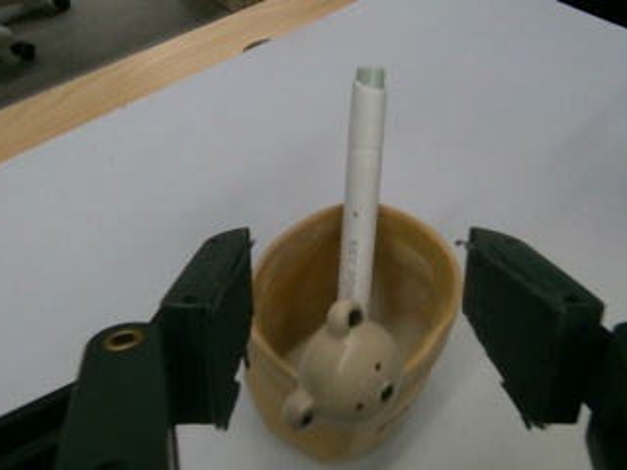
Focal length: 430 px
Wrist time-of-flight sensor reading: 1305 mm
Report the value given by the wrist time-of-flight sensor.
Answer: The wrist time-of-flight sensor reads 1305 mm.
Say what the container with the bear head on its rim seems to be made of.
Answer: It seems to be made of glazed ceramic.
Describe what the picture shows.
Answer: A white pen stands in a yellowish-tan cup decorated with a bear head, on a pale tabletop between two dark gripper fingers.
Give me the range from the camera to pixel [155, 345]. Report lengths in inches.
Answer: 3
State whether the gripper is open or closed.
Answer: The gripper is open.
